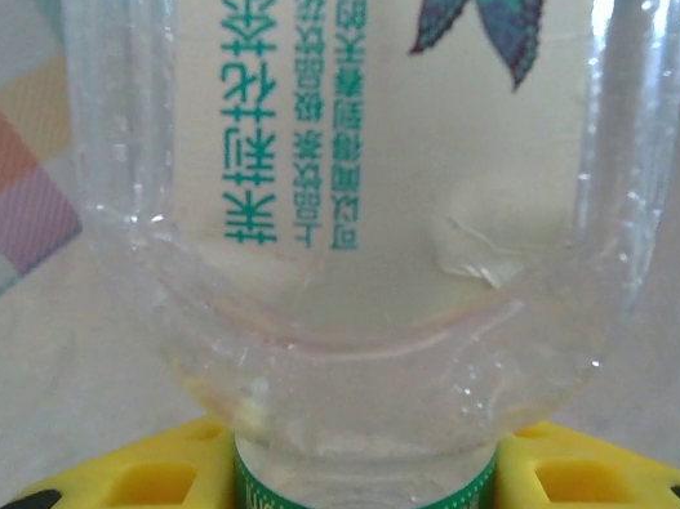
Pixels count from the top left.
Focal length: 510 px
Depth-wise, pixel [32, 222] exceeds pixel [398, 168] by 20in.
As the crow flies, pixel [32, 222] to pixel [292, 362] is 24in.
Going straight from pixel [227, 130] to pixel [462, 148] covers 1in.
